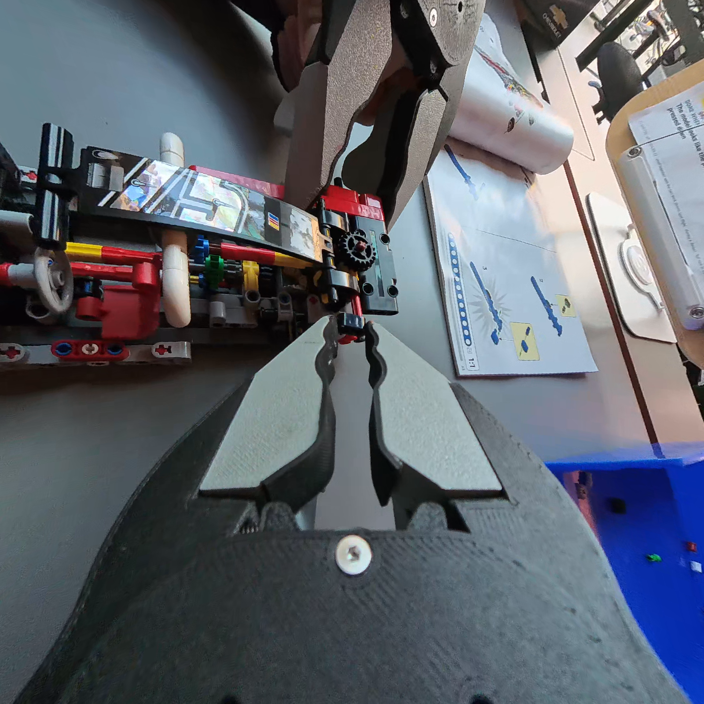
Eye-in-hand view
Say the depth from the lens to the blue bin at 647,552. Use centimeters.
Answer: 28.4 centimeters
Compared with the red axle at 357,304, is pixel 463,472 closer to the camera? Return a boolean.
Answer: True
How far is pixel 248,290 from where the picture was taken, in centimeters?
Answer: 13.8 centimeters
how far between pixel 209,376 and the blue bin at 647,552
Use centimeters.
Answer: 42.3 centimeters
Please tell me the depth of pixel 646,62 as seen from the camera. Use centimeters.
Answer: 191.1 centimeters
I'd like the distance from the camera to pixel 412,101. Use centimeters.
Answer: 16.0 centimeters
